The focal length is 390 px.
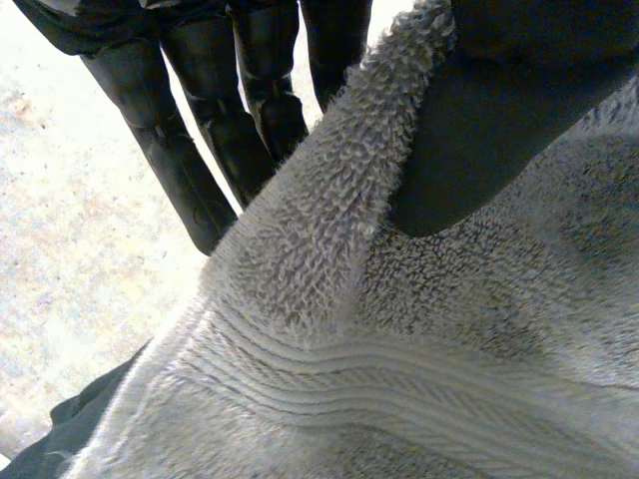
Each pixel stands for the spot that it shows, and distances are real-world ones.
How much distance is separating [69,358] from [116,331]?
0.067m

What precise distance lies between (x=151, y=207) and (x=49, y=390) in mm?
282

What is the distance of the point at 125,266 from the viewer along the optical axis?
54.4 cm

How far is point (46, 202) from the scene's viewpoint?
1.670 feet

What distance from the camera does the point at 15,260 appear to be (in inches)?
19.76

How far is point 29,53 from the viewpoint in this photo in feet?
1.617

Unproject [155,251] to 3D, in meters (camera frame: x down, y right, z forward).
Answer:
(0.013, -0.235, 0.556)

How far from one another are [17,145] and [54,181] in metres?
0.059

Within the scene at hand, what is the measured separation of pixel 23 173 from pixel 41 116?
77 mm

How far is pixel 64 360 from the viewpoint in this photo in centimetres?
52.7

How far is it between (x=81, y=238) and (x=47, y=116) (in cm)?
16.2

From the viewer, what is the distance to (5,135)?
0.490 metres

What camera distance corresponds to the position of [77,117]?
1.687ft

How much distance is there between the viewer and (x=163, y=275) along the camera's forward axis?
56.2cm

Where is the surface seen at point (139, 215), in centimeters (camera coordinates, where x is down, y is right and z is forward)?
(-3.9, -25.4, 54.6)

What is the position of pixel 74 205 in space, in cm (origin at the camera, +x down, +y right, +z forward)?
(-5.1, -32.9, 51.9)

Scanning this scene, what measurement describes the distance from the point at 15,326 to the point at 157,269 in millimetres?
187

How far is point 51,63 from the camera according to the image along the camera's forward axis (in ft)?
1.644
